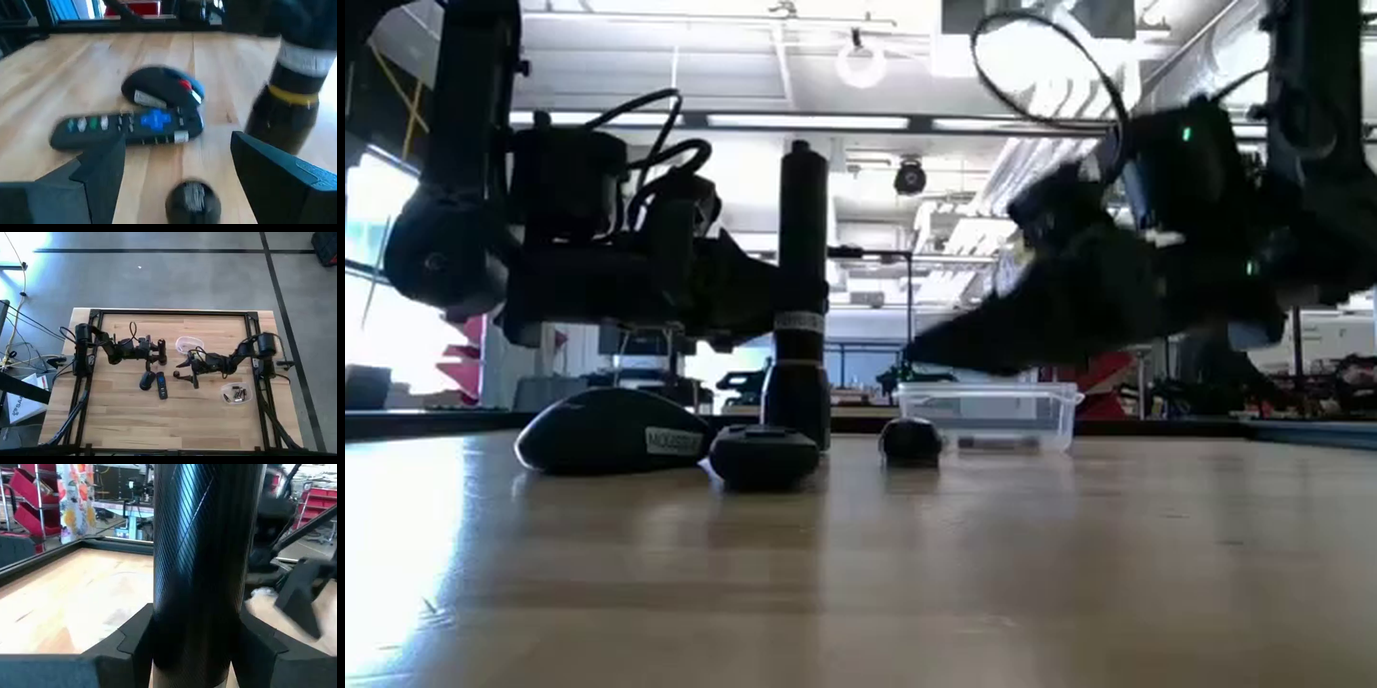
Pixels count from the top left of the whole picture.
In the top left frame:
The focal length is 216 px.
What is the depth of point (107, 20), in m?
0.542
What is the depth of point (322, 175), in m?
0.063
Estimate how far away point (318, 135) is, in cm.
20.1
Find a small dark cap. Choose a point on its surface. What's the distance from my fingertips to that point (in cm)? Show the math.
Where the fingertips would meet: at (183, 140), depth ≈ 10.9 cm
Small dark cap: at (193, 198), depth ≈ 13.2 cm
Forward = object depth − fingertip depth = 13.2 − 10.9 = 2.3 cm
Right of the fingertips ≈ 0.8 cm
Down from the fingertips ≈ 4.0 cm
Straight-line distance = √(forward² + right² + down²) = √(2.3² + 0.8² + 4.0²) = 4.7 cm
